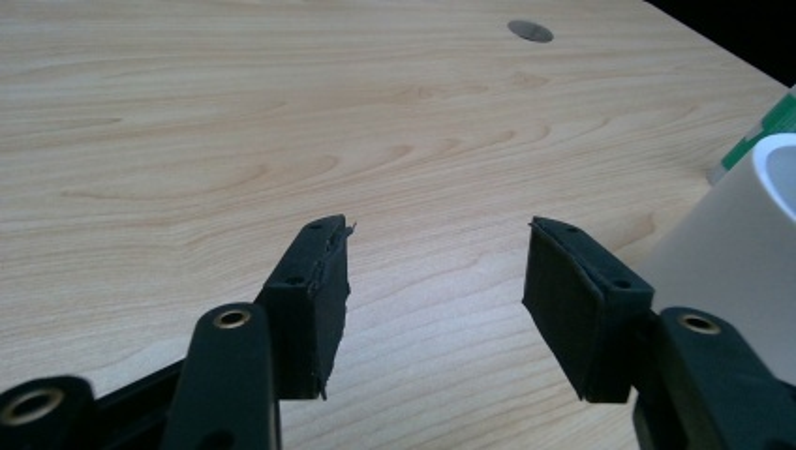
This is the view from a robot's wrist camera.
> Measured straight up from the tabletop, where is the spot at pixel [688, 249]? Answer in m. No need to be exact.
0.06 m.
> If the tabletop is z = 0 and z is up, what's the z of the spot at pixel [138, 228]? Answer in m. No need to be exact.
0.00 m.
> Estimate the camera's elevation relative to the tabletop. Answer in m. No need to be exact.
0.17 m.
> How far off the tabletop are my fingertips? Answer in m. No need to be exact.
0.08 m.
